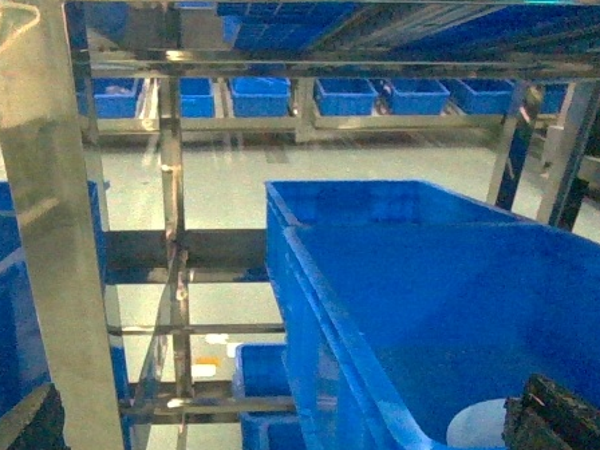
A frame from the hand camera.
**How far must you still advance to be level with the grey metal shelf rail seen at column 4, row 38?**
around 16.9cm

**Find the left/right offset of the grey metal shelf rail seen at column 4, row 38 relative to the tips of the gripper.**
left by 10.7cm

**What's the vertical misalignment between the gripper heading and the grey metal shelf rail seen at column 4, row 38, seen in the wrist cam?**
up by 4.4cm

